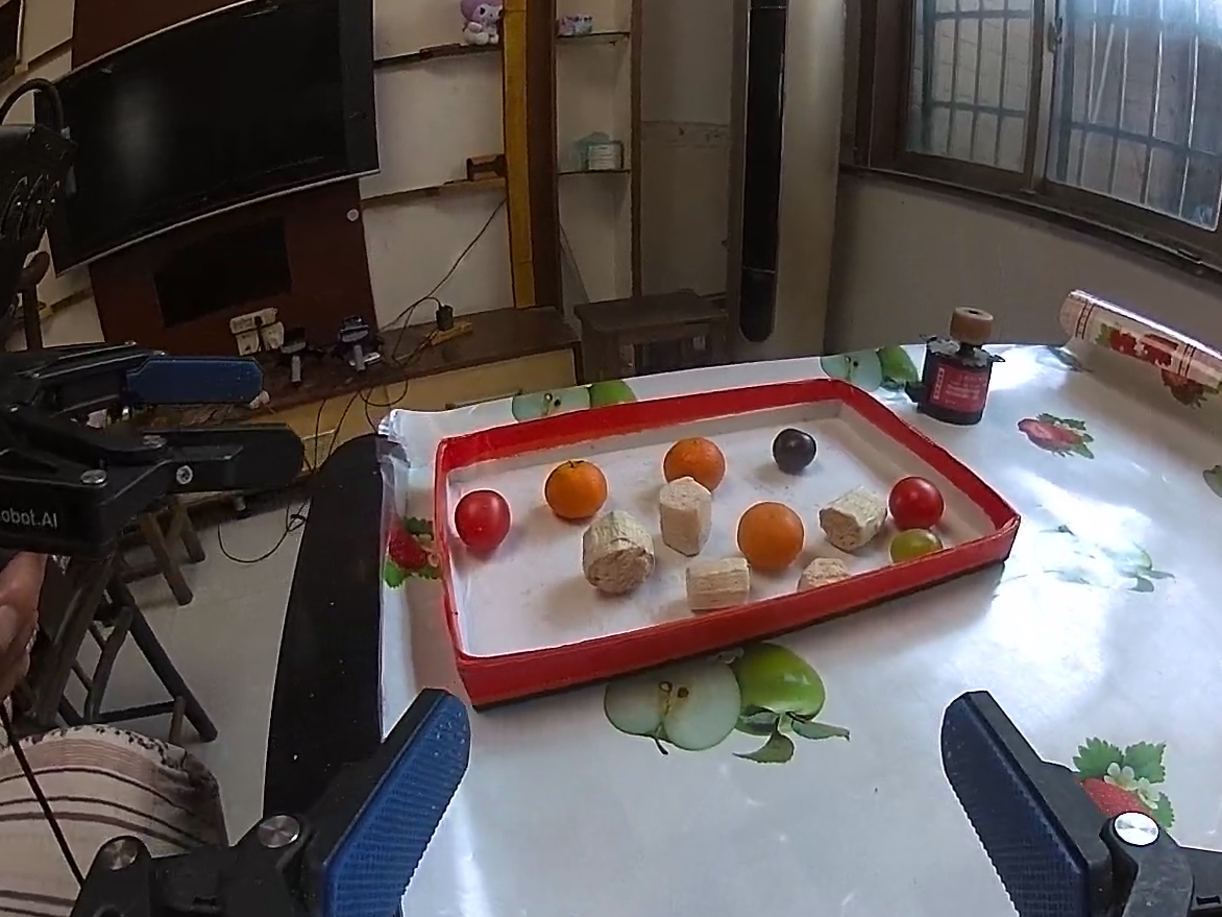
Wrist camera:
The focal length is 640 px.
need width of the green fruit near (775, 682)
Best guess: 39 millimeters.
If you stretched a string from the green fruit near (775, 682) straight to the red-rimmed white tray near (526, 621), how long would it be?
~122 millimeters
